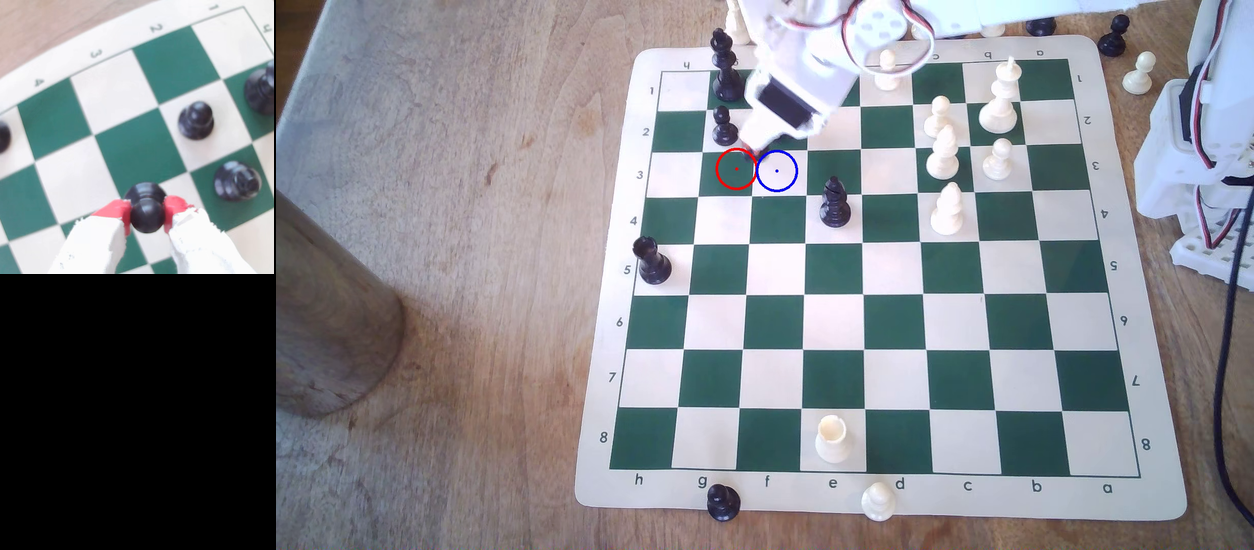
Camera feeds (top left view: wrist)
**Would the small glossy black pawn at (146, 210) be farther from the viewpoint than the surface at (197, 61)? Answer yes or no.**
no

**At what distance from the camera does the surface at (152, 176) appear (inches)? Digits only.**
6.2

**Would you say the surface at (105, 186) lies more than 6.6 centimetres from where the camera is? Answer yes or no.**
yes

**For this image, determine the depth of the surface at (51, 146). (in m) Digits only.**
0.168

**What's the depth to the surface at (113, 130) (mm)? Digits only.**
164

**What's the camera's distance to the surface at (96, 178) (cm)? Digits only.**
16.2

